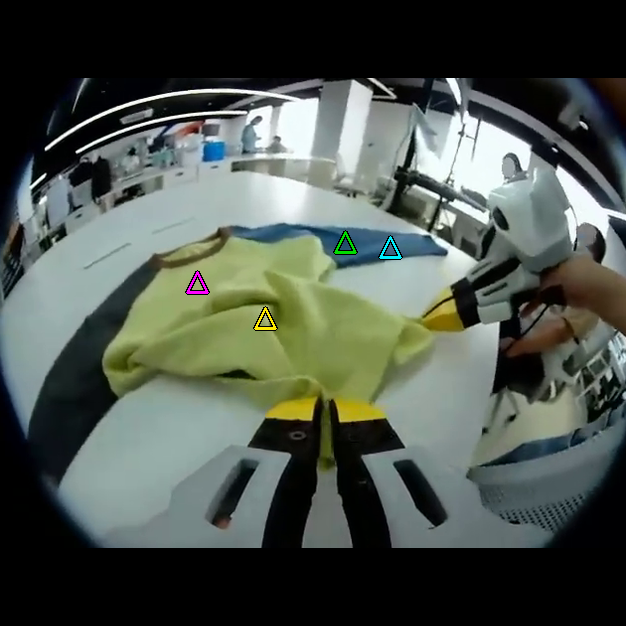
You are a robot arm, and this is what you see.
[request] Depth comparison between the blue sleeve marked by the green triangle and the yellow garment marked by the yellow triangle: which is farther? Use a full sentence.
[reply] Seen from the camera, of the blue sleeve marked by the green triangle and the yellow garment marked by the yellow triangle the further one is the blue sleeve.
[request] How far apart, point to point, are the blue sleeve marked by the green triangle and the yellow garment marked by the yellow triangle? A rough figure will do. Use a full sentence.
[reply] The actual distance between the blue sleeve marked by the green triangle and the yellow garment marked by the yellow triangle is close to 23 cm.
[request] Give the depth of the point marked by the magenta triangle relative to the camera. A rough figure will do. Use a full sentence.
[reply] The point marked by the magenta triangle lies at roughly 22 cm from the camera.
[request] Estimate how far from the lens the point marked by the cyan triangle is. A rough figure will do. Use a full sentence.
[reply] The estimated depth of the point marked by the cyan triangle from the camera is 34 cm.
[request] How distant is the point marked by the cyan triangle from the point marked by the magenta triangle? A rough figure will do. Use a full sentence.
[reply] The point marked by the magenta triangle and the point marked by the cyan triangle are 31 cm apart.
